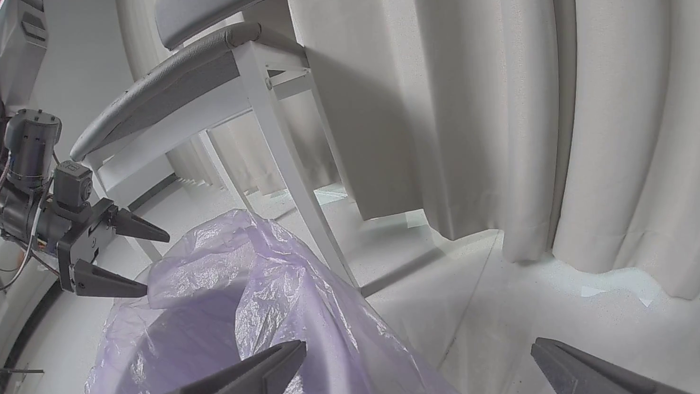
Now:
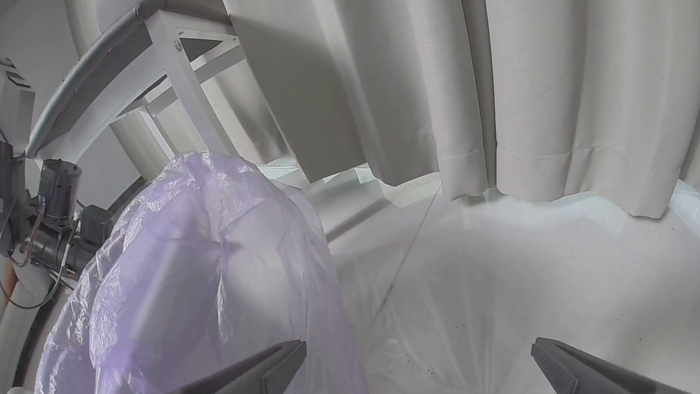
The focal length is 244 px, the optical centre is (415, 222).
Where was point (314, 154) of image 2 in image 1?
[373, 195]
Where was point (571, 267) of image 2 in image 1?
[612, 335]
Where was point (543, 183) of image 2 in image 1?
[596, 257]
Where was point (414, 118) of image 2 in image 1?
[484, 181]
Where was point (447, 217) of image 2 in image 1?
[503, 276]
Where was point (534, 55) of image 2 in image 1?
[612, 152]
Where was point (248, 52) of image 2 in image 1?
[320, 87]
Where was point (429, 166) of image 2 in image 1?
[486, 223]
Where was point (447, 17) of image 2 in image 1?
[544, 108]
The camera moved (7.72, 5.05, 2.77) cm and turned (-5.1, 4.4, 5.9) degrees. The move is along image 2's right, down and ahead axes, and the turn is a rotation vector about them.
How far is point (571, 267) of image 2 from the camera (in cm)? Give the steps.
In image 1: (612, 335)
Lens distortion: too large to triangulate
Estimated depth ≈ 28.4 cm
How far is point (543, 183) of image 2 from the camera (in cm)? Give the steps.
In image 1: (596, 257)
Lens distortion: too large to triangulate
Estimated depth ≈ 31.8 cm
